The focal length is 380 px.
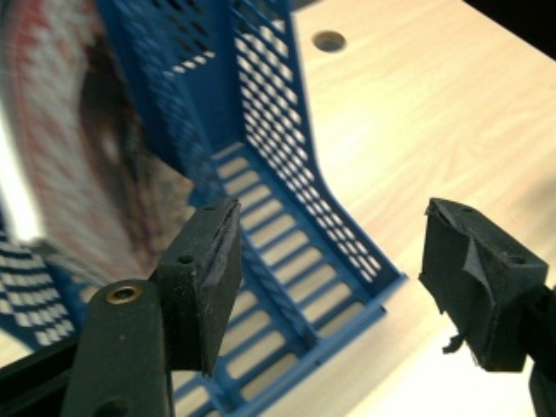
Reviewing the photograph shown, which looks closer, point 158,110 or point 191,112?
point 191,112

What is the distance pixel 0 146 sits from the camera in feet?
0.453

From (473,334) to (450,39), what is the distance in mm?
613

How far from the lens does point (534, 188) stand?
43.6 centimetres

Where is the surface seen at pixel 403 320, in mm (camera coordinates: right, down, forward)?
(125, 111, 366)

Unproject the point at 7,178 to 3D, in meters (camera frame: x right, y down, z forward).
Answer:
(-0.091, -0.010, 0.132)

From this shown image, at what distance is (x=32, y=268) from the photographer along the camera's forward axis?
34.8cm

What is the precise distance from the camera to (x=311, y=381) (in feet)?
1.124

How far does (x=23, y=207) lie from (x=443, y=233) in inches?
5.07

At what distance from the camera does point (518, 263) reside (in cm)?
7.1

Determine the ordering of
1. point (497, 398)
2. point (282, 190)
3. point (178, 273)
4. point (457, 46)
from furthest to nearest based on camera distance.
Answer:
point (457, 46) → point (282, 190) → point (497, 398) → point (178, 273)

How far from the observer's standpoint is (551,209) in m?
0.422

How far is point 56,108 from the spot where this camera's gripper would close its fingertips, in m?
0.156

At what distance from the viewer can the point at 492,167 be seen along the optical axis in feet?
1.483

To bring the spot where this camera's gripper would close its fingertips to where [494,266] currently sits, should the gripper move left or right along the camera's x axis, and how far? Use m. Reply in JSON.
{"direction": "right", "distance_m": 0.027}

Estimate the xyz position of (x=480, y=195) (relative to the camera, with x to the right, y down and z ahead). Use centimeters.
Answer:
(24.1, -1.6, 43.3)

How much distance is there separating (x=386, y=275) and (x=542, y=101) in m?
0.391

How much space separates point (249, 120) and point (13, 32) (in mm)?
261

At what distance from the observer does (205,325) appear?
0.243ft

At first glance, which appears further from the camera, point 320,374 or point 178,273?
point 320,374

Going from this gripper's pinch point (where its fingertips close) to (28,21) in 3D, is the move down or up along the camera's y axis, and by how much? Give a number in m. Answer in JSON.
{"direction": "up", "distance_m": 0.099}

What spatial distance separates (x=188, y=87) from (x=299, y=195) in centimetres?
15.3

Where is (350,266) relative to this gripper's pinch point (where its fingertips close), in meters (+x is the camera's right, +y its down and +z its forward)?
(0.057, 0.052, 0.270)

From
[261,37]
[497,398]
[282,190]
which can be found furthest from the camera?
[282,190]

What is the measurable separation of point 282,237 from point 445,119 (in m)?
0.278

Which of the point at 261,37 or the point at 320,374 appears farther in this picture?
the point at 320,374

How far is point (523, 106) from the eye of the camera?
19.63 inches
